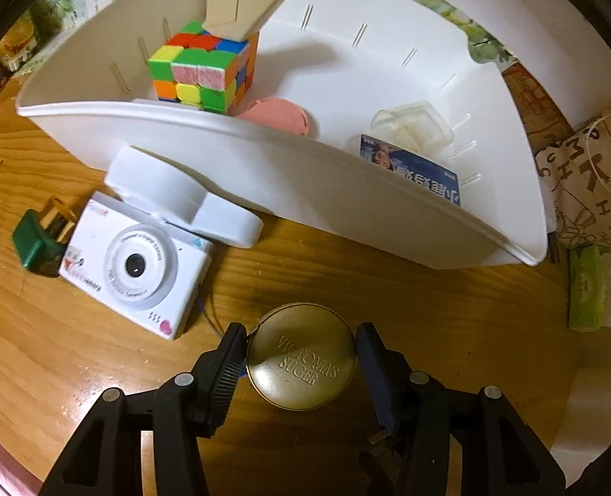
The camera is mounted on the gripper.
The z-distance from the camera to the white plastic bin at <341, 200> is 11 centimetres.
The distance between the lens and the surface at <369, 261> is 17 centimetres.
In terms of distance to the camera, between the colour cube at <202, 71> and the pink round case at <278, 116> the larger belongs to the pink round case.
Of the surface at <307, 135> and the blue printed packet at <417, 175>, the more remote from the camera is the surface at <307, 135>.
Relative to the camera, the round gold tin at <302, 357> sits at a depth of 10 centimetres.
